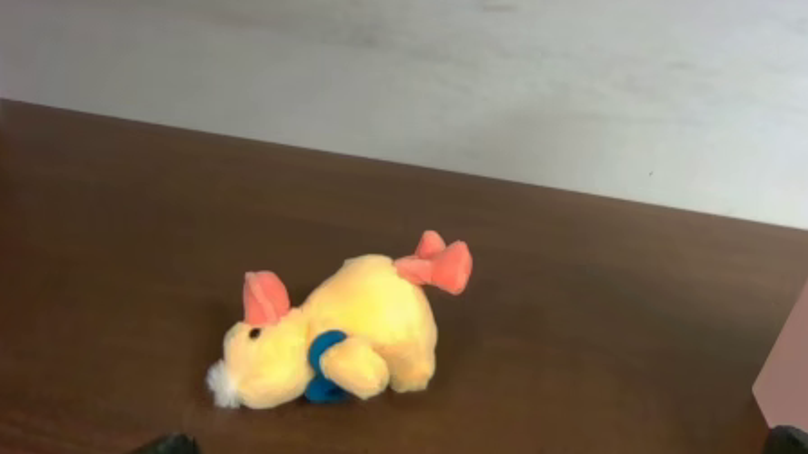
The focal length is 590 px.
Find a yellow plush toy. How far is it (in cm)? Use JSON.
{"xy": [336, 348], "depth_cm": 29.9}
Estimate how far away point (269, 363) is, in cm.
30.0
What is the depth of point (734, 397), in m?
0.375
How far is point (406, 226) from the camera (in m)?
0.505
